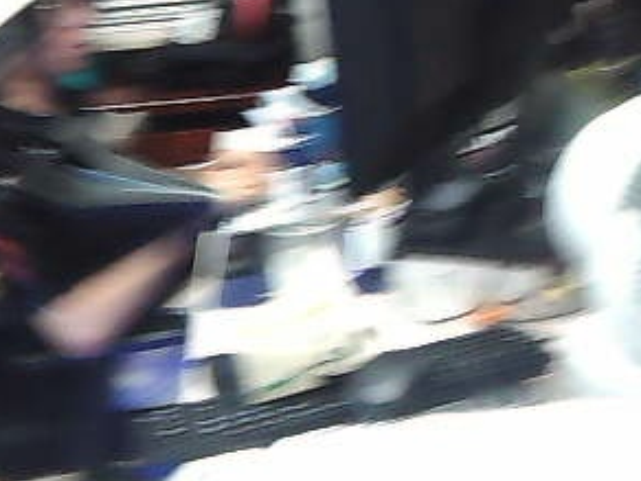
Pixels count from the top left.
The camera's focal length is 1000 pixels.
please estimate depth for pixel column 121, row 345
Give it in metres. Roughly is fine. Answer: 1.53 metres
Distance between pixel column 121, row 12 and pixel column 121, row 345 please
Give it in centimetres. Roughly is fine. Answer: 184 centimetres
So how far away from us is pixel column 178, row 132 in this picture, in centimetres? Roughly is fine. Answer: 286 centimetres
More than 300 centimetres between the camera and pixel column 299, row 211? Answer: no
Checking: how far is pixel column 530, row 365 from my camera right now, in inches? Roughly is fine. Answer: 40 inches
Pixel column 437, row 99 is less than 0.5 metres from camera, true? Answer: no
